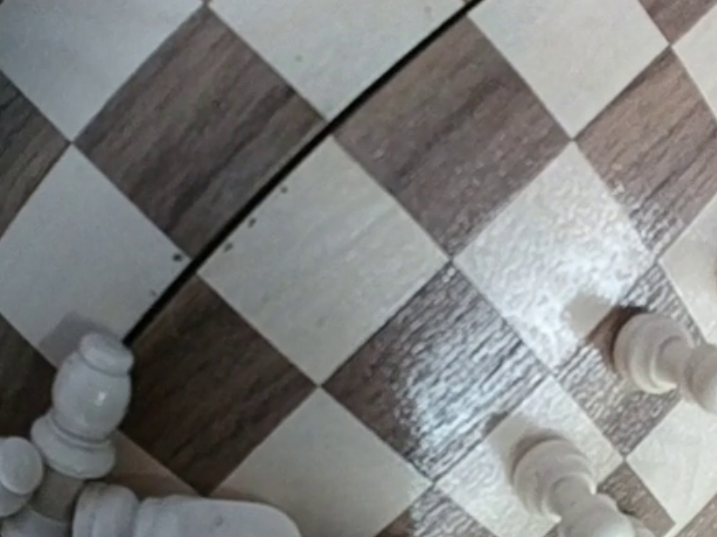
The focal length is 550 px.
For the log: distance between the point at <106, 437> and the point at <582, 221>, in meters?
0.088 meters
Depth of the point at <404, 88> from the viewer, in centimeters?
8.6 centimeters
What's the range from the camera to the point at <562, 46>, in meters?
0.088 meters
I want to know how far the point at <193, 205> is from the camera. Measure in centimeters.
8.5 centimeters
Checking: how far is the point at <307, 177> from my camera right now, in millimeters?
87 millimeters
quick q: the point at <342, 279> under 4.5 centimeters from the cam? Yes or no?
no
